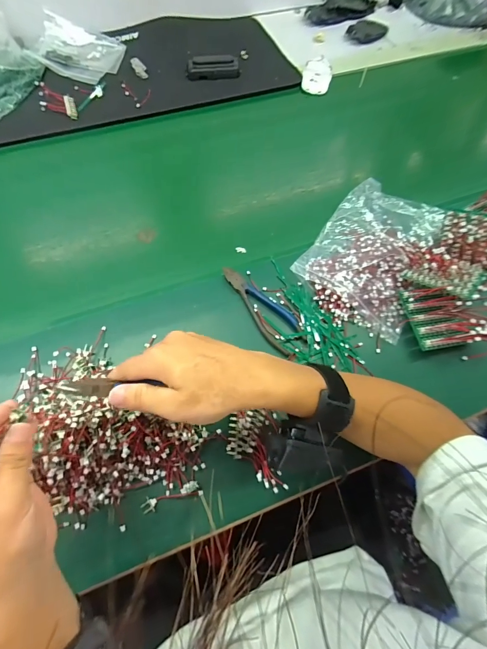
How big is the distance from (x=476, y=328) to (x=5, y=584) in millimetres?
514

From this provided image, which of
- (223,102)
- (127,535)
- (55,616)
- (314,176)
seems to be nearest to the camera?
(55,616)

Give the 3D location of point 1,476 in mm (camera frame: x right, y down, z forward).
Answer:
(-166, 104, 222)

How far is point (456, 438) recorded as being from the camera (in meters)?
0.307

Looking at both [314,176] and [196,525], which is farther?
[314,176]

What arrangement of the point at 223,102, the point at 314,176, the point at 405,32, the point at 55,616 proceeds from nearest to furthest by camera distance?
the point at 55,616, the point at 314,176, the point at 223,102, the point at 405,32

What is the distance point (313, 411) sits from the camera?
0.871ft

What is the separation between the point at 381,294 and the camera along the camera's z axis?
1.459ft

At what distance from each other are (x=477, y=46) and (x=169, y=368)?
1.081 meters

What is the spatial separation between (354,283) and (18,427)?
0.396 meters

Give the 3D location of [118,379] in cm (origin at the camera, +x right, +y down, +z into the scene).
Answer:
(-10.6, 4.7, 27.7)

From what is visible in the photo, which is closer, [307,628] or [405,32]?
[307,628]

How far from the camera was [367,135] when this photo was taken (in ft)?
2.187

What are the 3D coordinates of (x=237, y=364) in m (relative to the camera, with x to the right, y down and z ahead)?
(-0.005, 0.032, 0.263)

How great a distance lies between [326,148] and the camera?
612 millimetres

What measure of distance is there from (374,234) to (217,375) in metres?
0.368

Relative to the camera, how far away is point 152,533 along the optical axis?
0.345 meters

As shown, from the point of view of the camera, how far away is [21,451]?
0.770ft

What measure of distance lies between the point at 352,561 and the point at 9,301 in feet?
3.560

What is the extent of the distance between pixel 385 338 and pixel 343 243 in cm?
15.7

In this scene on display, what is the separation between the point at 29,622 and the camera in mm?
226

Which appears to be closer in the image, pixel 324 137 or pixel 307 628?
pixel 307 628

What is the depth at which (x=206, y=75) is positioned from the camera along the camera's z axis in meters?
0.673
